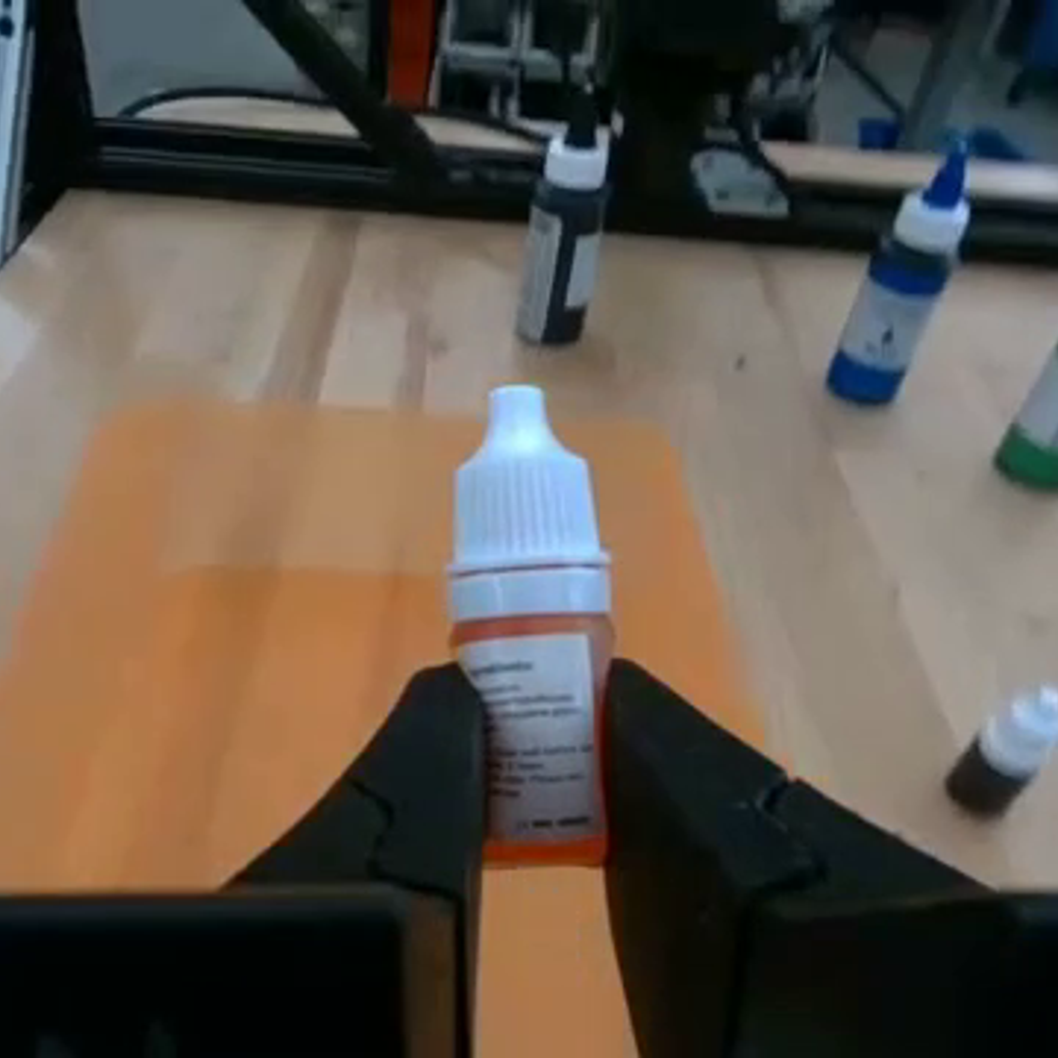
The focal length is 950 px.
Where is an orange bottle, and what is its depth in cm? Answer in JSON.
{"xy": [530, 574], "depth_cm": 9.6}
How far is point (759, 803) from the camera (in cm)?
7.0
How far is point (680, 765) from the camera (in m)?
0.077
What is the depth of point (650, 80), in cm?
53.1
